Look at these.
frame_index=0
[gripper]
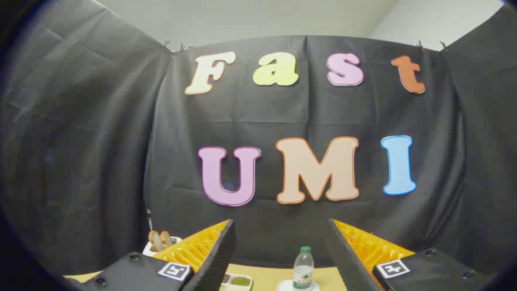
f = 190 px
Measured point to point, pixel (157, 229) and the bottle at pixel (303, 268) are 0.782 metres apart.
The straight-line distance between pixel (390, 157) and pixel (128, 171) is 1.255 metres.
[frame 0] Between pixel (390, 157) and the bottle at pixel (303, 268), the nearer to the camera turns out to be the bottle at pixel (303, 268).
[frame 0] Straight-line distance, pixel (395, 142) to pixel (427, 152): 0.185 metres.
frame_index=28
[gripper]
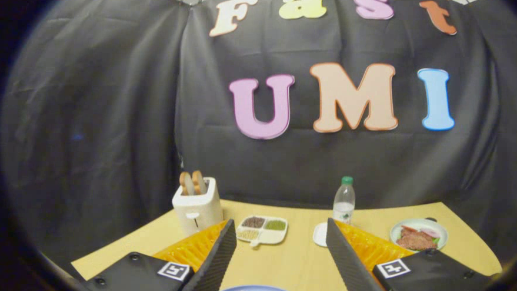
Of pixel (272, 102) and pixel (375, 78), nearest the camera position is pixel (375, 78).
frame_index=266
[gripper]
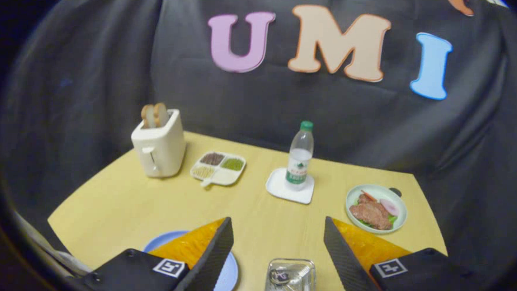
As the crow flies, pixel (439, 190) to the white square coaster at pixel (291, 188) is 0.596 metres.
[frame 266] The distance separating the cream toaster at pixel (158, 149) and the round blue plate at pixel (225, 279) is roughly 0.422 metres.
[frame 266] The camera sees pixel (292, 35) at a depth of 0.558 metres.
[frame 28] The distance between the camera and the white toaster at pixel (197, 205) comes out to 0.504 metres.
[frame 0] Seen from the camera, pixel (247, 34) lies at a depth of 1.848 metres.
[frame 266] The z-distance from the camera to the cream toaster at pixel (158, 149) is 0.510 metres.
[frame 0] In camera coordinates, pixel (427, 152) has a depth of 0.612 metres.
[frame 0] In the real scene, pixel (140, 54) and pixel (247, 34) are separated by 1.330 metres, point to point.
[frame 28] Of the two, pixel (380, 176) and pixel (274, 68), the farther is pixel (274, 68).
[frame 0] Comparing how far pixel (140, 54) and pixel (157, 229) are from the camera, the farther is pixel (140, 54).
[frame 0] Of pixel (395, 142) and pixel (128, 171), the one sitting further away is pixel (128, 171).
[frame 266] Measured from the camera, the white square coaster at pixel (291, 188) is 0.536 metres away.
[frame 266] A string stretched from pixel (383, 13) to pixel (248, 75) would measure 0.576 metres.
